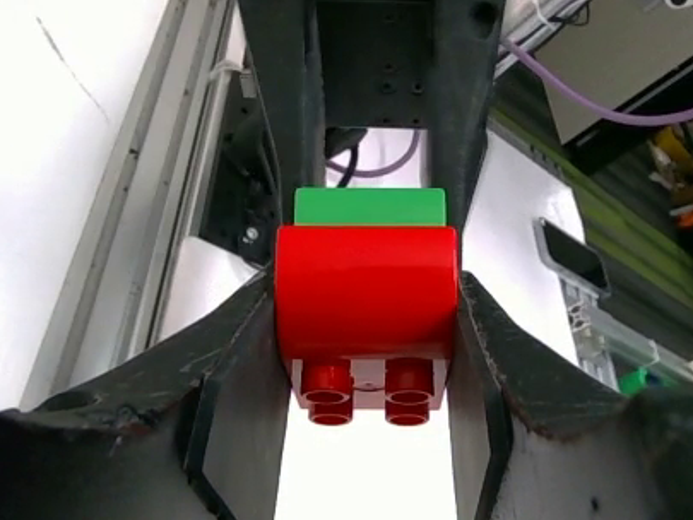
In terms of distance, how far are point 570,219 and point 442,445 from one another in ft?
1.720

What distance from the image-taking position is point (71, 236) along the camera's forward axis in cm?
45.0

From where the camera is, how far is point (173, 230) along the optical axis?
1.687 feet

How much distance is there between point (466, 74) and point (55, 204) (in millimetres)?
365

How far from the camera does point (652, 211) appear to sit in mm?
4099

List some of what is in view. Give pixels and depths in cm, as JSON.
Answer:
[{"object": "red plastic toy brick", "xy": [363, 296], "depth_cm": 12.2}]

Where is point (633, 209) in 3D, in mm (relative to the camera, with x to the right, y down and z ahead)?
(1722, -300, 3892)

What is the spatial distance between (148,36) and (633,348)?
695mm

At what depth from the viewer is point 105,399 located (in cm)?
7.8

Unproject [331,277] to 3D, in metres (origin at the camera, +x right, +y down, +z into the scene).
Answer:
(-0.003, 0.003, 0.122)

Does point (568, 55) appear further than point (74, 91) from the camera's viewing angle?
Yes

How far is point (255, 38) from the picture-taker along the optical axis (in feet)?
0.531

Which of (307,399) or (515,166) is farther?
(515,166)

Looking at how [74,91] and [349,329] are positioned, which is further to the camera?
[74,91]

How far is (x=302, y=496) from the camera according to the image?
46.7 centimetres

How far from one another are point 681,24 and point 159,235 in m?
3.520

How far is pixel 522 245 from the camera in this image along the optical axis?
0.849m

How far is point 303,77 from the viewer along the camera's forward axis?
16.4 centimetres
